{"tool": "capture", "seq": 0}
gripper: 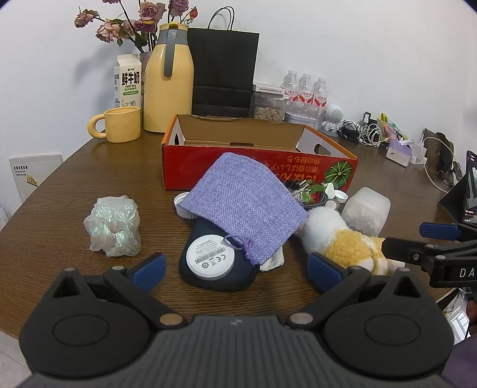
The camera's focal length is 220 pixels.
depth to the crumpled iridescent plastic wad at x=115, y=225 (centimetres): 19.0
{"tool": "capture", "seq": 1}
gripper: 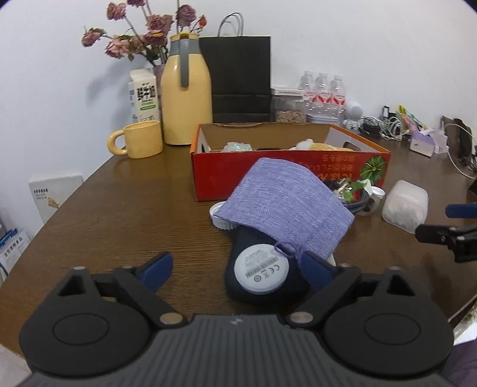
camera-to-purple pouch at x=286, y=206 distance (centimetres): 19.9
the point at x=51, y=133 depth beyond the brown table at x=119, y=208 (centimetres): 42.6
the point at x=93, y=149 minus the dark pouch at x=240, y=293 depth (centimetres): 63.5
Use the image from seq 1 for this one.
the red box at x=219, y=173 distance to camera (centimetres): 29.5
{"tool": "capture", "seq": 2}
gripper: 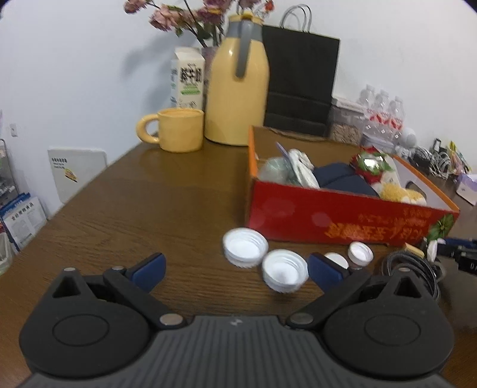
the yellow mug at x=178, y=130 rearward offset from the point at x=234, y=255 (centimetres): 21.7
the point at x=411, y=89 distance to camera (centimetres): 56.8
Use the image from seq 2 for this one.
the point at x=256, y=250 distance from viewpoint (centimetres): 20.6
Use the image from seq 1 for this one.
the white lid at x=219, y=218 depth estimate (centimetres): 24.5
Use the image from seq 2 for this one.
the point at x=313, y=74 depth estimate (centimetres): 52.4
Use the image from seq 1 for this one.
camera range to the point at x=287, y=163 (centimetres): 24.8
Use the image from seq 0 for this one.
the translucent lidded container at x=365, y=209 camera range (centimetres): 27.3
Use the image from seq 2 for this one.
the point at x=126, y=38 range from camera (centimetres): 58.3
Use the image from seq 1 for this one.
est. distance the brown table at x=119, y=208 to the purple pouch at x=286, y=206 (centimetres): 24.7
